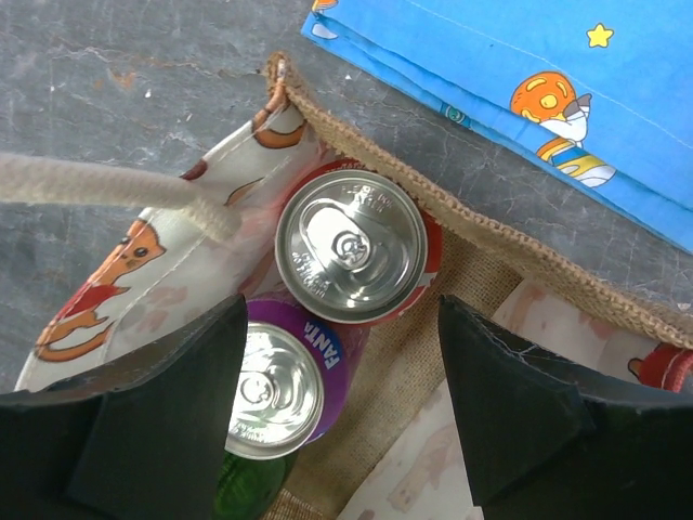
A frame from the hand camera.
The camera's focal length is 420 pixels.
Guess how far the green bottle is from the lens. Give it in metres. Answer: Approx. 0.19 meters
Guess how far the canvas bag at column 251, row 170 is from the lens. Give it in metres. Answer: Approx. 0.13 meters
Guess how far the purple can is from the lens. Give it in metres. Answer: Approx. 0.16 meters
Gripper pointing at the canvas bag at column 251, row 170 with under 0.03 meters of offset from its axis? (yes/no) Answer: No
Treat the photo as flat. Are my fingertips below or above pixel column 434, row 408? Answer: Above
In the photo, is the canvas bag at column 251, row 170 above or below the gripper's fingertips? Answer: Above
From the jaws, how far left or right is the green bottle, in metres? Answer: Left by 0.04 meters
